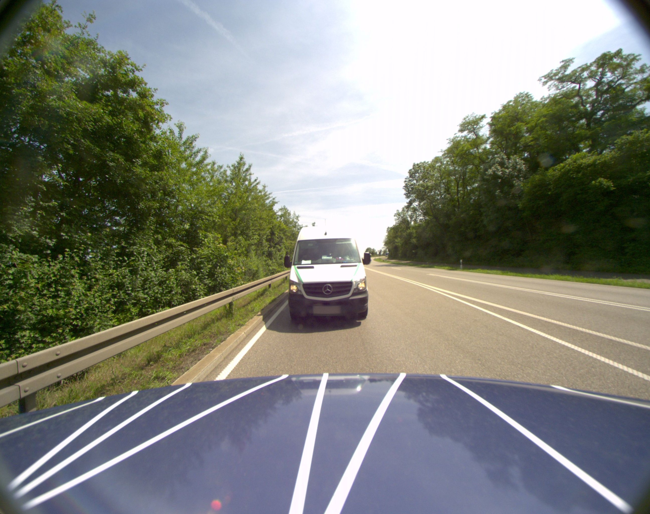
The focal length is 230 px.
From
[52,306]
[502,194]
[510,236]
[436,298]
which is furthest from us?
[510,236]

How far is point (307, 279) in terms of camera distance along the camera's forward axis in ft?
17.2

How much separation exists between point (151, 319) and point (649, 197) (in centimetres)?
2767

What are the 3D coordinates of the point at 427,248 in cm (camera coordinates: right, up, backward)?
(2236, 247, -5048)

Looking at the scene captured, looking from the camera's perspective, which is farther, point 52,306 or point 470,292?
point 470,292

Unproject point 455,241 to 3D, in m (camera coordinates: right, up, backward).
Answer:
(21.76, 3.01, -38.59)

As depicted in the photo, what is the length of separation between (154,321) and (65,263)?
86.8 inches

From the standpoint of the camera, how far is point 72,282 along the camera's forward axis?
4.38 meters

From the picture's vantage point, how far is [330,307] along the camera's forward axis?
5.05 meters

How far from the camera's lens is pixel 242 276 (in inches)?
411

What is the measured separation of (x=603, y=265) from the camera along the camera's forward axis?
647 inches

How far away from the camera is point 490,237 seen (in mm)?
28662

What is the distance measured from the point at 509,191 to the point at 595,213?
23.4 feet

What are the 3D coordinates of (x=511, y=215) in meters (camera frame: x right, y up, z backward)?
(19.21, 4.51, -23.66)

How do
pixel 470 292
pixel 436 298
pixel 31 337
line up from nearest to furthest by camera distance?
pixel 31 337
pixel 436 298
pixel 470 292

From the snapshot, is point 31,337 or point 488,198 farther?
point 488,198

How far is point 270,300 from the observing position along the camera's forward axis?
342 inches

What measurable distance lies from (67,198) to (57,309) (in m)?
2.41

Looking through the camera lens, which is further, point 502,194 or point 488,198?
point 488,198

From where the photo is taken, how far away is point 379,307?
750 centimetres

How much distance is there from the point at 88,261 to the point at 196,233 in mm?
4709

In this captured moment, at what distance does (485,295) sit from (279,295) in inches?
328

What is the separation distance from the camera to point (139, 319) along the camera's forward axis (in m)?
5.85
